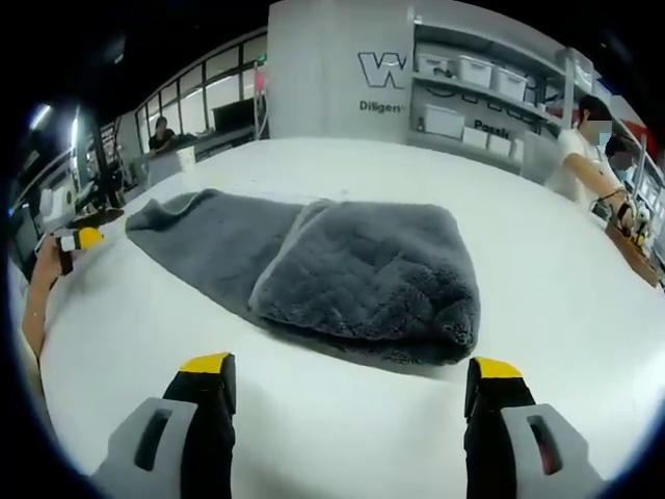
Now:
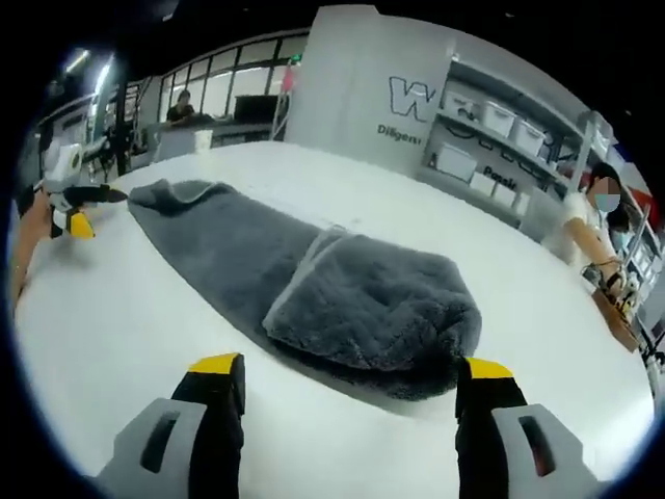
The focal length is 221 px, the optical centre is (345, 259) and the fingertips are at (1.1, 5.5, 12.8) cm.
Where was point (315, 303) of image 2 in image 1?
[297, 275]
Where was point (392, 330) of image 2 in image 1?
[377, 296]
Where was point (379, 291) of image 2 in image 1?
[366, 251]
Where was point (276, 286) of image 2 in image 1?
[262, 265]
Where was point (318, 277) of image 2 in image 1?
[300, 249]
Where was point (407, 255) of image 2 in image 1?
[394, 210]
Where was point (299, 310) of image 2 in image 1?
[282, 285]
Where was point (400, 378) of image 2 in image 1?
[392, 344]
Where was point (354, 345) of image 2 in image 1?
[338, 315]
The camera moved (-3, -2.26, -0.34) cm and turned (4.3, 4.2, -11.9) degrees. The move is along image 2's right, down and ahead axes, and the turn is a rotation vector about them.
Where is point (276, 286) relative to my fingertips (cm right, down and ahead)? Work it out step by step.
Match in image 1: (262, 265)
Lens distortion: small
Without the rotation = (262, 265) rotated by (-4.3, -4.2, 11.9) degrees = (242, 262)
Shift in x = 242 - 276 = -34 px
Pixels from centre = 242 - 345 = -103 px
Depth = (focal length * move right - pixels from centre * move ahead) / shift = (221 * (-3) - (-103) * (-0.34)) / (-34) = (-663 - 35.02) / (-34) = -698.02 / (-34) = 20.5 cm
Right of the camera ≈ -6.6 cm
Down from the camera ≈ 2.6 cm
Offset = (right, down, depth) - fingertips = (-6.6, 2.6, 20.5) - (1.1, 5.5, 12.8) = (-7.7, -2.9, 7.7) cm
Between the fingers? no
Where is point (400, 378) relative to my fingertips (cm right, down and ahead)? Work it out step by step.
Match in image 1: (392, 344)
Lens distortion: too large to triangulate
Depth by eye ≈ 14.0 cm
Right of the camera ≈ 4.0 cm
Down from the camera ≈ 8.7 cm
Offset = (right, down, depth) - fingertips = (4.0, 8.7, 14.0) - (1.1, 5.5, 12.8) = (2.9, 3.2, 1.2) cm
Between the fingers? no
